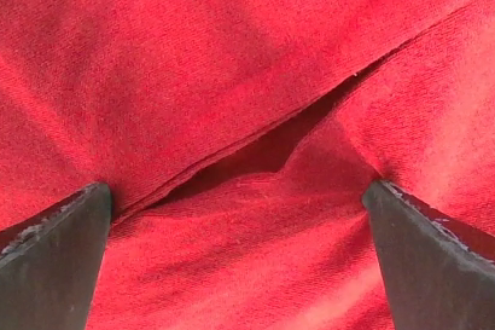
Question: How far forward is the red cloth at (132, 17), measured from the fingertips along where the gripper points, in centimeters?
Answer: 1.7 centimeters.

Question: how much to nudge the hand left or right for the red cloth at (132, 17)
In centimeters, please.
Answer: 2.8 centimeters to the left, more or less.

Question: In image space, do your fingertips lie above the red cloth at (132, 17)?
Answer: No.

